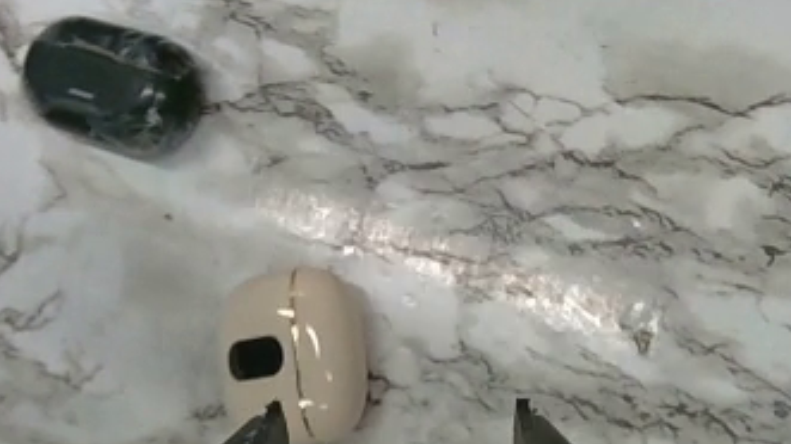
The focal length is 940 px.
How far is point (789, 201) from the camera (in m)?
0.261
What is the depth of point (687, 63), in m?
0.273
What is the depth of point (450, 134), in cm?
29.3
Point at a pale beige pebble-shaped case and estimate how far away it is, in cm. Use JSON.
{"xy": [295, 325], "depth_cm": 27.5}
